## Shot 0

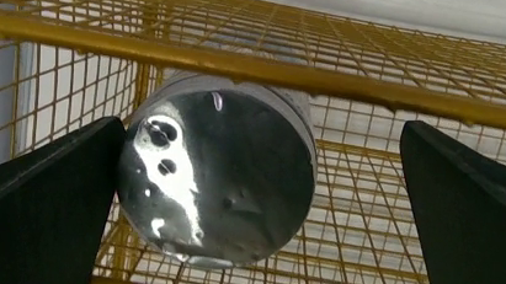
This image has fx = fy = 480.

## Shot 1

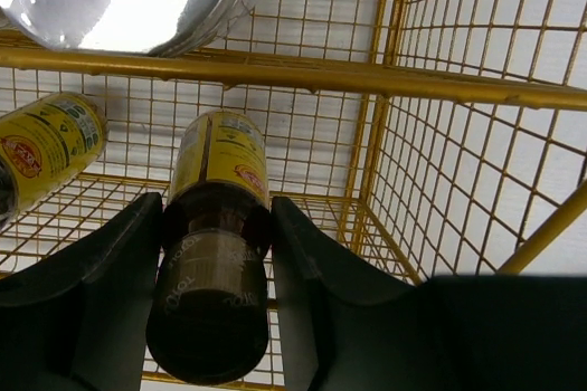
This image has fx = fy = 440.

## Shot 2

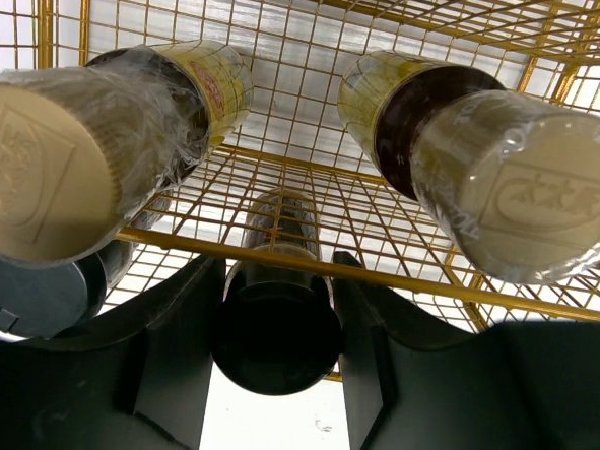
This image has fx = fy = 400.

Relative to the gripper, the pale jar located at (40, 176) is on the left.
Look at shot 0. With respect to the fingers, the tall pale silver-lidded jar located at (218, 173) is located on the left.
